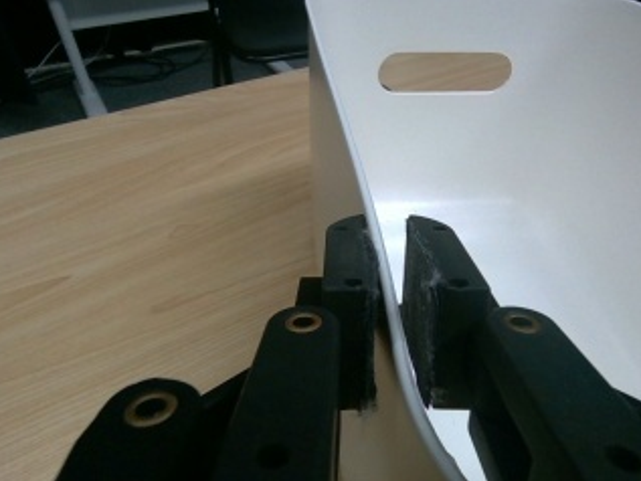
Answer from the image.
Of the tub at (575, 201) and the point at (49, 148), the shallower in depth is the tub at (575, 201).
The point at (308, 231) appears at a camera distance of 308 mm.
The tub at (575, 201) and the point at (522, 247) are 44 mm apart.
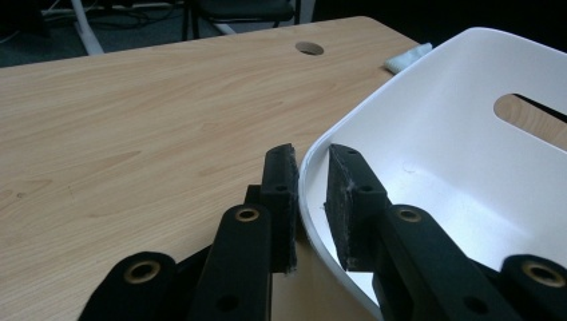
Of the point at (474, 55) and the thin white wall at (314, 166), the shallower in depth is the thin white wall at (314, 166).
The point at (32, 28) appears at a camera distance of 1216 mm.
The point at (407, 228) and the thin white wall at (314, 166) are 61 mm apart.
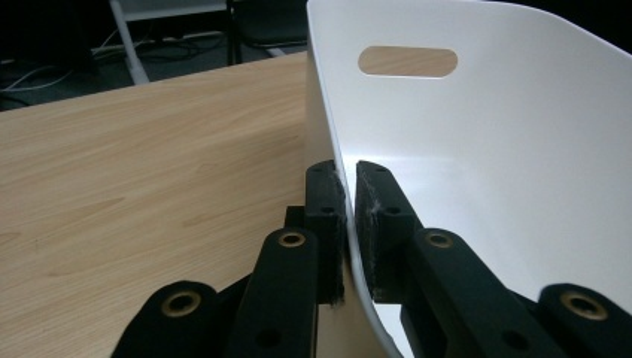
Of the thin white wall at (351, 240) and the point at (461, 109), the shallower in depth is the thin white wall at (351, 240).
The point at (184, 251) appears at a camera distance of 240 mm.
The point at (552, 145) and the thin white wall at (351, 240) are 229 mm apart.
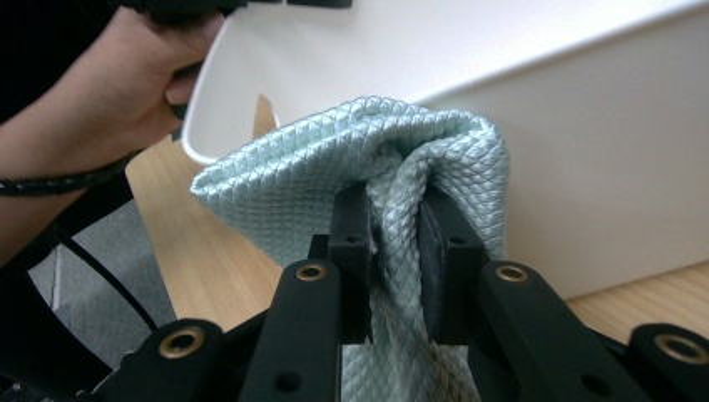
The quilted cloth at (368, 168) appears at a camera distance of 95 mm.
The point at (91, 330) and the quilted cloth at (368, 168) are 1433 mm apart.
